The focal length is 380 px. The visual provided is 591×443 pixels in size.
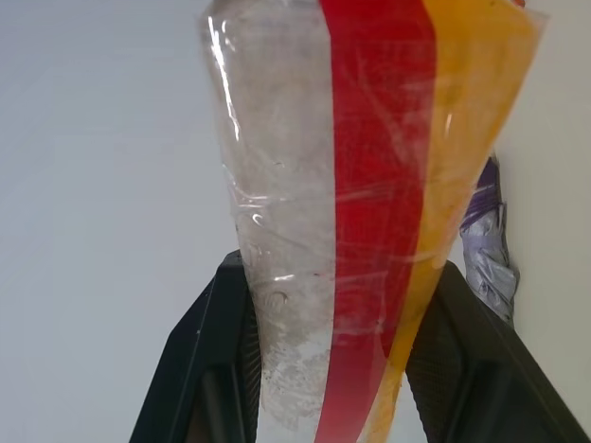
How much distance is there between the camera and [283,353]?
7.9cm

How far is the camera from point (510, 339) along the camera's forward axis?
63mm

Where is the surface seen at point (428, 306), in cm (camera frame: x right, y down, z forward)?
(2.5, 1.6, 6.9)

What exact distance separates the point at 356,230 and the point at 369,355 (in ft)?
0.095

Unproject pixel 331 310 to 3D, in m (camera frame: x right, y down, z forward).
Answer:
(0.007, 0.017, 0.069)

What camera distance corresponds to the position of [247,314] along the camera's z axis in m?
0.069

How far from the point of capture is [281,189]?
0.204ft

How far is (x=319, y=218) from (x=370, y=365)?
3.5 centimetres

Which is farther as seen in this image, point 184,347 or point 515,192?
point 515,192

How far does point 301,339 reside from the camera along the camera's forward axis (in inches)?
2.95

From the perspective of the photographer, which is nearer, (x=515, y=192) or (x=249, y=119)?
(x=249, y=119)

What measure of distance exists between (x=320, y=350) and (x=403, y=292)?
0.072ft

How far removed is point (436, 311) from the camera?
6.6cm

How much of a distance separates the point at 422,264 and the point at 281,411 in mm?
56

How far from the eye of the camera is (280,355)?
0.262 feet

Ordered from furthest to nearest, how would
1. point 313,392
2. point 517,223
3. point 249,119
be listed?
point 517,223
point 313,392
point 249,119

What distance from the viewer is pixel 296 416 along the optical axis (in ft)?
0.304

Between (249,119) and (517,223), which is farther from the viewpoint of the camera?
(517,223)

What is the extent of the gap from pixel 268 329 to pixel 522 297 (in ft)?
1.382

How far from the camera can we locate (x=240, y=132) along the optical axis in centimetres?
6.2

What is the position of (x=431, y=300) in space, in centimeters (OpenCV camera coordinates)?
(2.5, 1.5, 6.9)

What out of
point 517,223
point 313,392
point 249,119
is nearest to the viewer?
point 249,119
